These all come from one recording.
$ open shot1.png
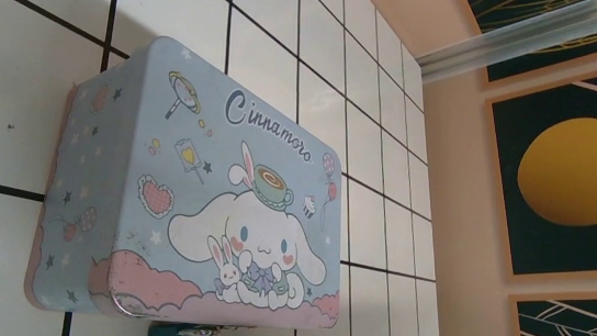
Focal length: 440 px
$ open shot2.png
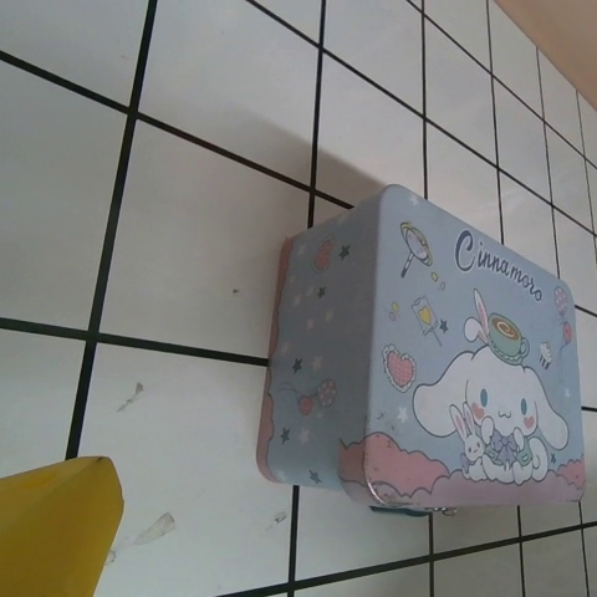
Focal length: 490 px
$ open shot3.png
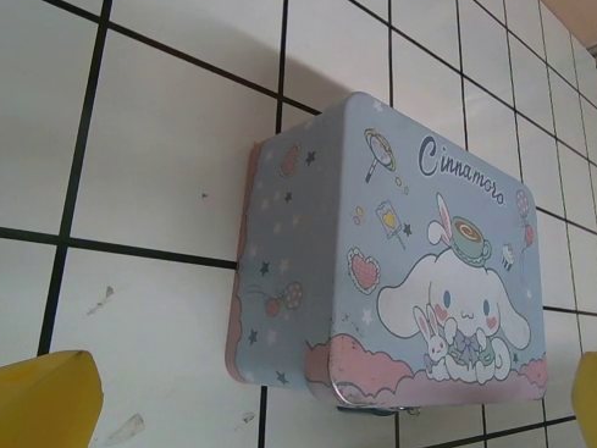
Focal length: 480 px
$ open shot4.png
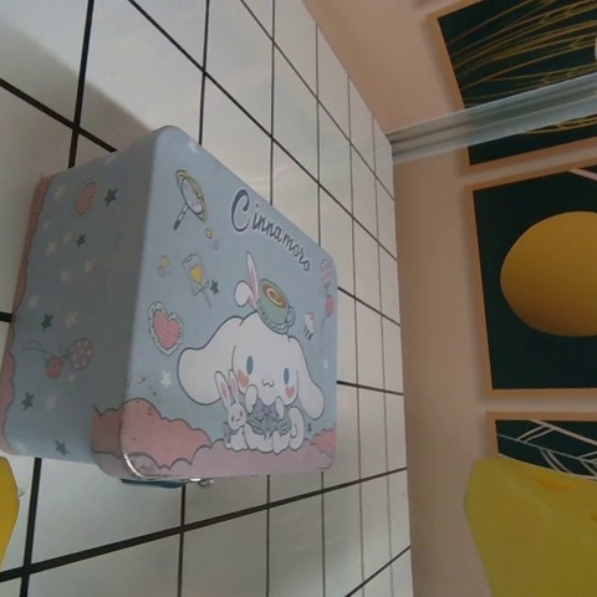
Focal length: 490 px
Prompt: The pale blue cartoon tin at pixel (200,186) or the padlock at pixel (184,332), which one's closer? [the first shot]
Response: Closer: the pale blue cartoon tin

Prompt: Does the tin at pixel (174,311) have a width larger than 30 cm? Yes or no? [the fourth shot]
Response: No

